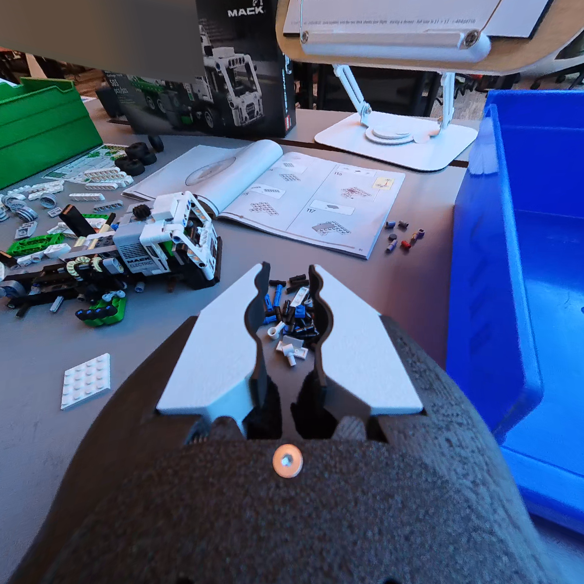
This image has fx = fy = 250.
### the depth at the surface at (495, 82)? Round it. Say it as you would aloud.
two hundred fifty-one centimetres

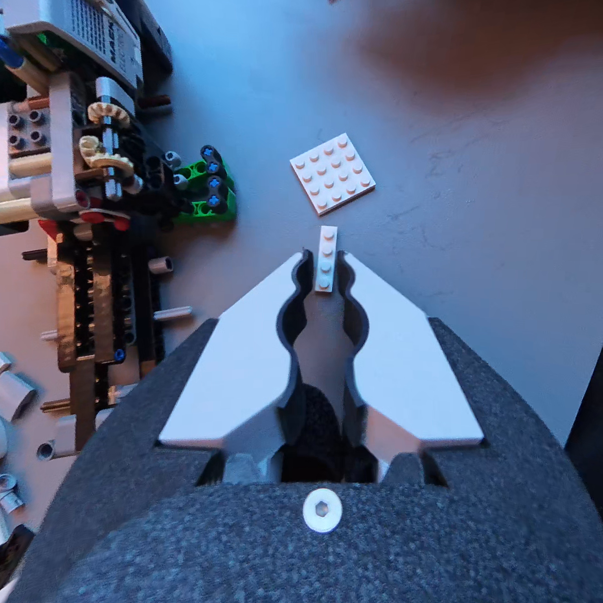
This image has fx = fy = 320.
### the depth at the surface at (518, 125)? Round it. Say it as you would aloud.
fifteen centimetres

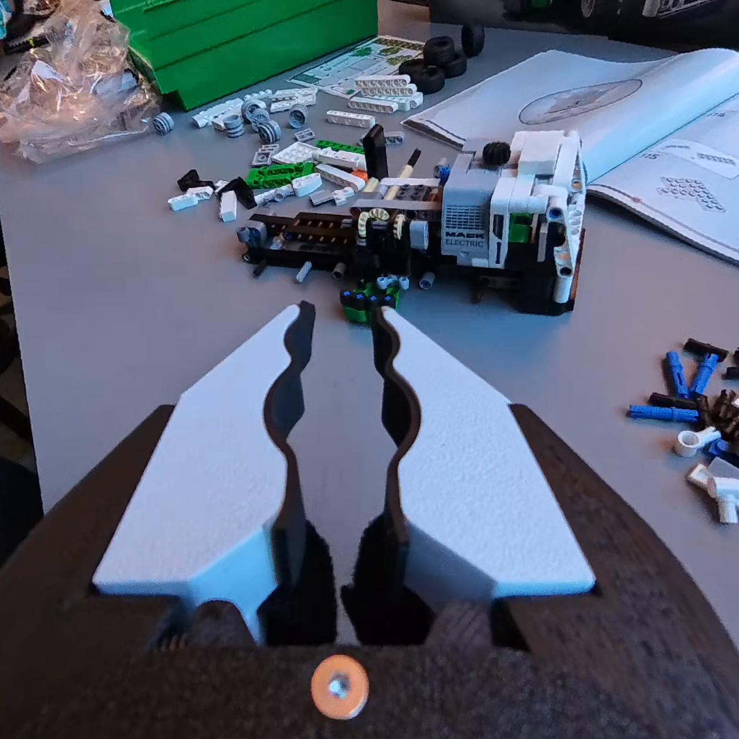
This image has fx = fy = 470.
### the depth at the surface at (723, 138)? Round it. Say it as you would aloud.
thirty-one centimetres

